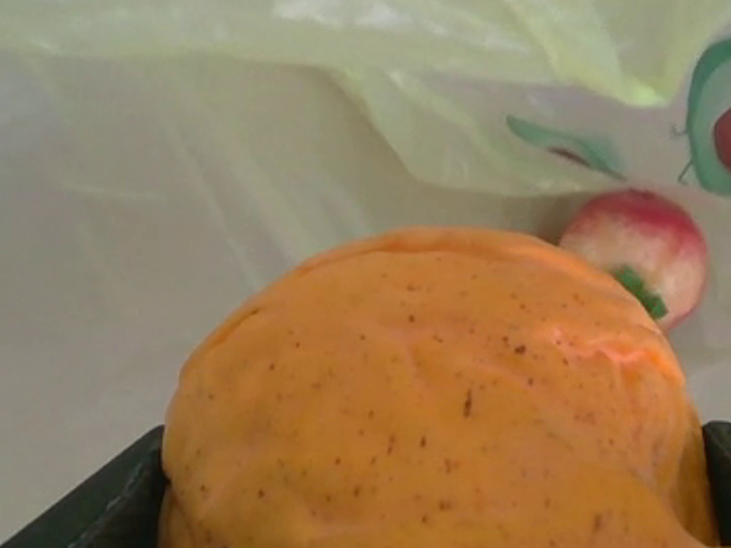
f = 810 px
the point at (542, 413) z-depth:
7.5 centimetres
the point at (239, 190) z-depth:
28.2 centimetres
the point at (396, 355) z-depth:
8.0 centimetres
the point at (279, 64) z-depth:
29.7 centimetres
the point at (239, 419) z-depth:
8.2 centimetres
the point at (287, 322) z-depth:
8.9 centimetres
